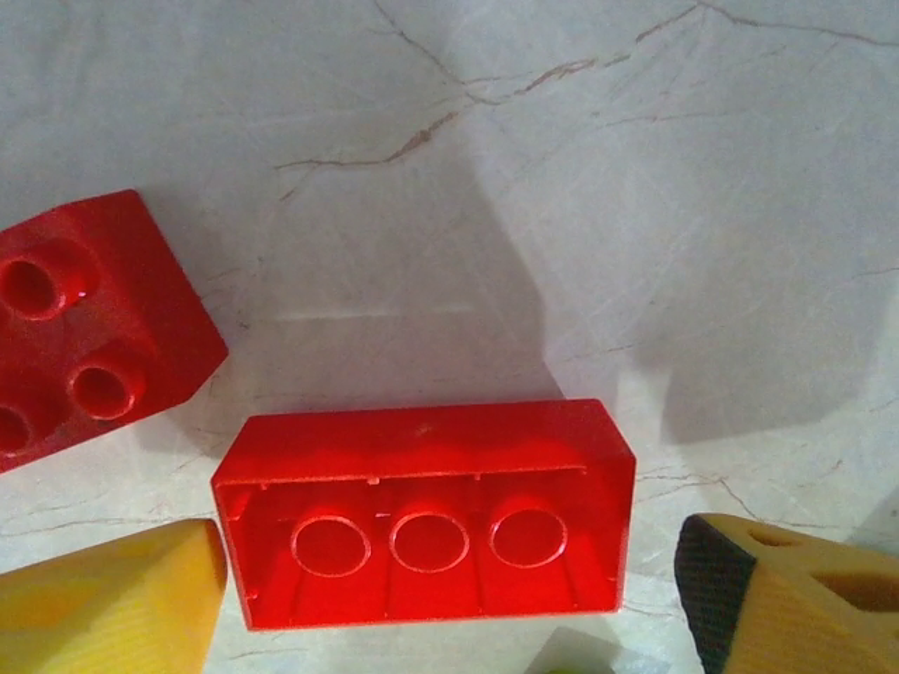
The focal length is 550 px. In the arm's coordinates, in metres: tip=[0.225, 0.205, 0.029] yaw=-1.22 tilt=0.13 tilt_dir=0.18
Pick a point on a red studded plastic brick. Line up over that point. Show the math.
Red studded plastic brick: at (475, 511)
Going straight down, the gripper lands at: (451, 546)
Offset right in the image ≈ 0.004 m
Offset up in the image ≈ 0.010 m
Image right, in the arm's axes = (cos(yaw), sin(yaw)) = (cos(-1.22), sin(-1.22)) = (0.344, -0.939)
Image up, in the arm's axes = (-sin(yaw), cos(yaw)) = (0.939, 0.344)
Move = offset right × image right + offset up × image up = 0.004 × (0.344, -0.939) + 0.010 × (0.939, 0.344) = (0.011, 0.000) m
Goal = tip + move = (0.225, 0.205) + (0.011, 0.000) = (0.236, 0.205) m
Distance to move = √(0.011² + 0.000²) = 0.011 m
Lined up before moving (within 0.02 m)? 0.011 < 0.02, so yes
